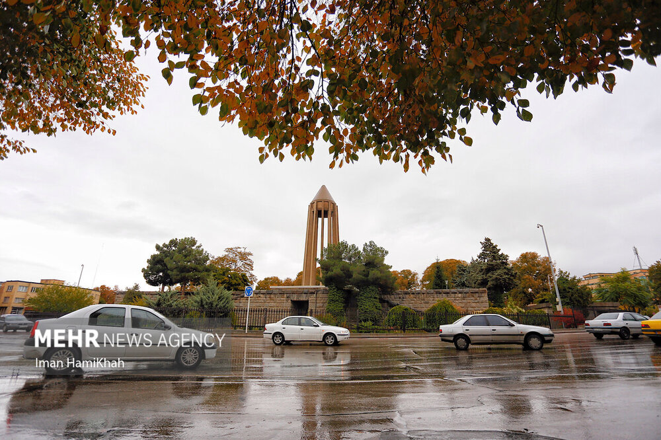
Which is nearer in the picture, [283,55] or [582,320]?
[283,55]

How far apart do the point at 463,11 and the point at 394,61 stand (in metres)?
0.98

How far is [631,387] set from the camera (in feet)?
19.0

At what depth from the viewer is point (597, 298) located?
3512 centimetres

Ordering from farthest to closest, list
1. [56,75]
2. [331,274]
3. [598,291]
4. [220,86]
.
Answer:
[598,291], [331,274], [56,75], [220,86]

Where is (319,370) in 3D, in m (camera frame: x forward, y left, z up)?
(8.12, 0.27, -3.68)

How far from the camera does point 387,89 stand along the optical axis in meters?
5.21

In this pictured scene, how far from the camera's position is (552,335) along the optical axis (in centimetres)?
1265

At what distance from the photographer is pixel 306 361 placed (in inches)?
385

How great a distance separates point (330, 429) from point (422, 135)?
13.3 ft

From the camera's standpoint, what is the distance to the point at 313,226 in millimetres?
38625

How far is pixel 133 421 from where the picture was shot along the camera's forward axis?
13.4ft

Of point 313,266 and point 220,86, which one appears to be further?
point 313,266

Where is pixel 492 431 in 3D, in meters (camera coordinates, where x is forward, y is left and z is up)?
(3.76, -1.84, -2.40)

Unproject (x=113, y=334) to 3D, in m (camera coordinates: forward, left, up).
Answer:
(7.12, 4.66, -2.46)

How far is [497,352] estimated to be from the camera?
1187 cm

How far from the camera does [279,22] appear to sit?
4492mm

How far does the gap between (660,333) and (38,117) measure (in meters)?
21.2

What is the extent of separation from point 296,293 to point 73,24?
28042mm

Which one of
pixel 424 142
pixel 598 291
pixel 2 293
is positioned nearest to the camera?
pixel 424 142

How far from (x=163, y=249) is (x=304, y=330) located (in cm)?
3286

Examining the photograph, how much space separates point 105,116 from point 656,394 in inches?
480

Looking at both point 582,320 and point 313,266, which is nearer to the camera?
point 582,320
